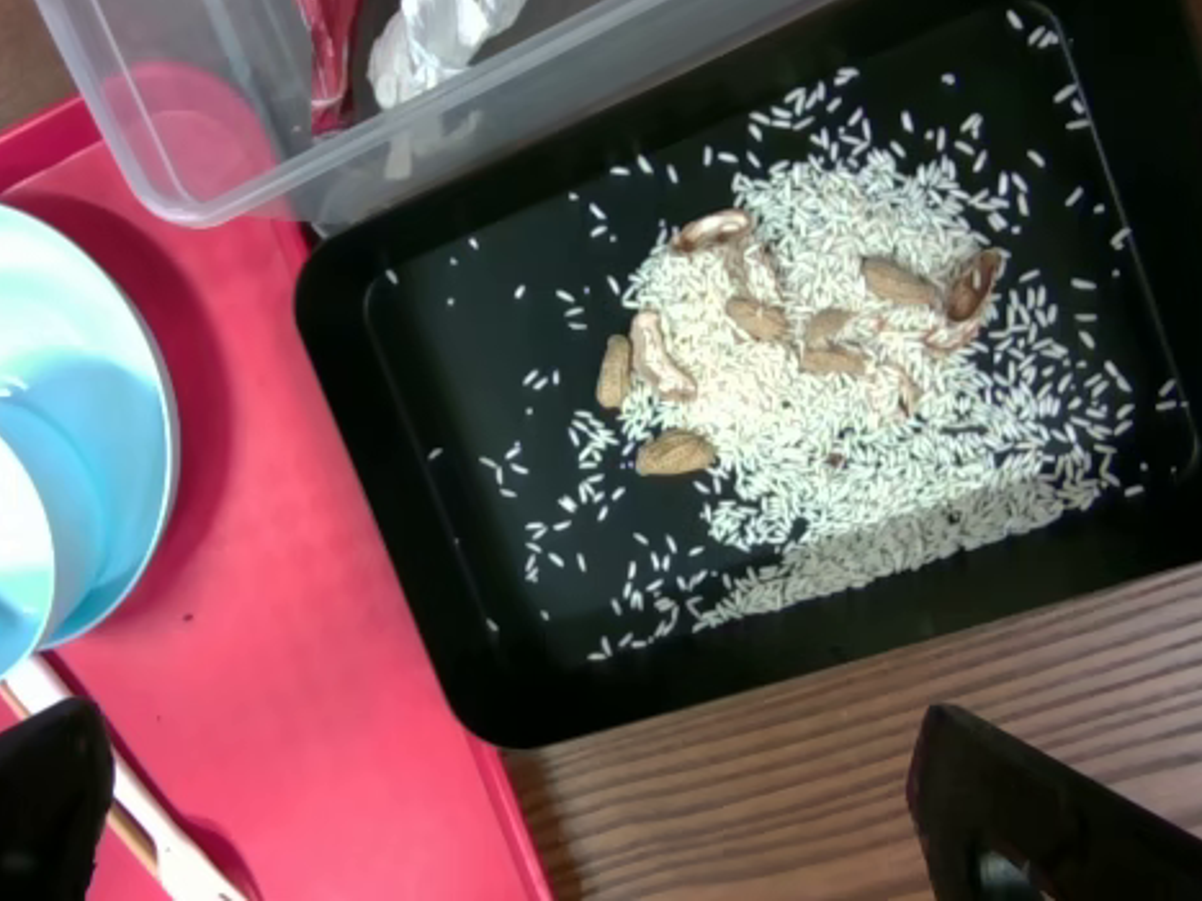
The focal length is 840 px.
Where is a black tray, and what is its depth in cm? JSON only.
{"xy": [423, 361], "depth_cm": 31.4}
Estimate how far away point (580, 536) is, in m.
0.310
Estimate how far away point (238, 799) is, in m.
0.355
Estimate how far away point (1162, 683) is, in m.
0.279
